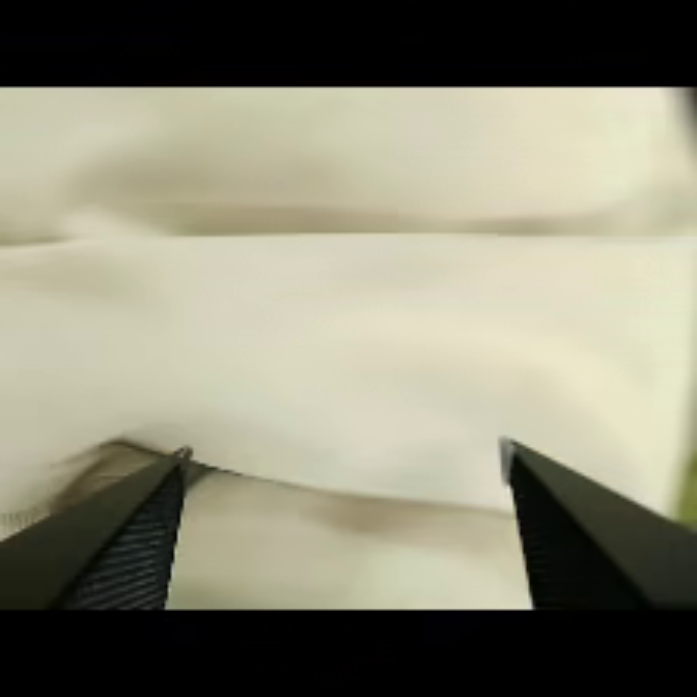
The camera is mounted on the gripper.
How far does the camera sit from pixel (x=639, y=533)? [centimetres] 8.7 cm
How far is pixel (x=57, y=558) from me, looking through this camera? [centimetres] 8.2 cm
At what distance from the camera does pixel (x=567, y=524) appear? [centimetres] 9.3 cm
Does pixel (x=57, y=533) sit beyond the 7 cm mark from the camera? yes
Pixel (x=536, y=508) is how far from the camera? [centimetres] 10.5 cm
